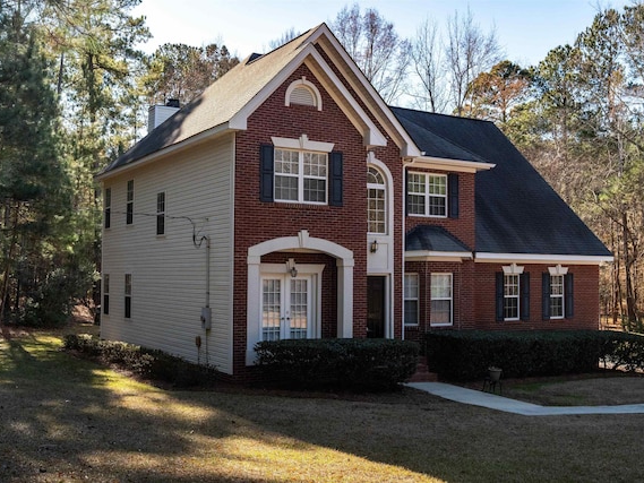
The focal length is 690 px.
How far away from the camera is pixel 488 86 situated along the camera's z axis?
44.2 m

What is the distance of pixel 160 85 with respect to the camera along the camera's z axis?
43.7 m

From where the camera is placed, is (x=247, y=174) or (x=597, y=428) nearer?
(x=597, y=428)

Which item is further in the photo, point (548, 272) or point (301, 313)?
point (548, 272)

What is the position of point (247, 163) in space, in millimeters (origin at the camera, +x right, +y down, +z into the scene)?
(-1725, -1803, 15884)

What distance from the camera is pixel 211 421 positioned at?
1151 centimetres

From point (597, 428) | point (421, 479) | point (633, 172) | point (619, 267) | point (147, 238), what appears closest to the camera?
point (421, 479)

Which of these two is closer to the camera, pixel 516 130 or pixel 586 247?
pixel 586 247

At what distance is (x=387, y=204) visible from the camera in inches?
737

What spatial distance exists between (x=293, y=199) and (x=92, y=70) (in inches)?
900

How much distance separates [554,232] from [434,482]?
17.7 m

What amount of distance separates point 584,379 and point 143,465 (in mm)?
14788

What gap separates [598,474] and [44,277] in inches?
1094

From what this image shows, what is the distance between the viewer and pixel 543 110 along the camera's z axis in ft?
143

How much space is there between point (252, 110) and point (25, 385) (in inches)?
311

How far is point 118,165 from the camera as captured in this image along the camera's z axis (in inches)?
866

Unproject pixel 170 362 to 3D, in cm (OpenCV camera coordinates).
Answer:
(-362, 289, 1639)

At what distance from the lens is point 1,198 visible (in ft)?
72.5

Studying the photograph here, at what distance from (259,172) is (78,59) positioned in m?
23.8

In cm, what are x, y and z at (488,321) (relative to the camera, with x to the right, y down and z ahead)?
(529, 255, 2201)

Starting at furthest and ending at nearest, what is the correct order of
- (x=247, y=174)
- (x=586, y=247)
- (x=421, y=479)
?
(x=586, y=247)
(x=247, y=174)
(x=421, y=479)

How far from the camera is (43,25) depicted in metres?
20.9

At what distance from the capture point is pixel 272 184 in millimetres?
16168
